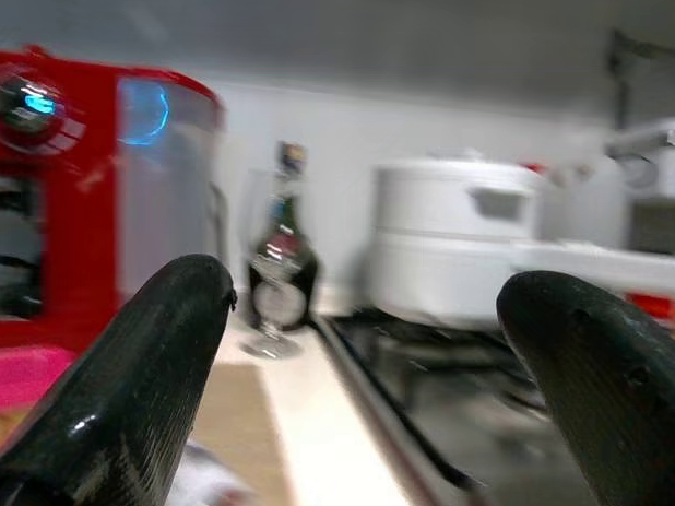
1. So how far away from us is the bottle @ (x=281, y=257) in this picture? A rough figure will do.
49 cm.
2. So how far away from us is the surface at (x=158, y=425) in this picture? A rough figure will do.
6 cm.
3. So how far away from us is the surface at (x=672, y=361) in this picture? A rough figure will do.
6 cm.
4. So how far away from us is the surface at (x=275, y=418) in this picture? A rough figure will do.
32 cm.
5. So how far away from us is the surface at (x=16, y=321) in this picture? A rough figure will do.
39 cm.
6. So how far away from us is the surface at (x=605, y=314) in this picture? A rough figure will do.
7 cm.
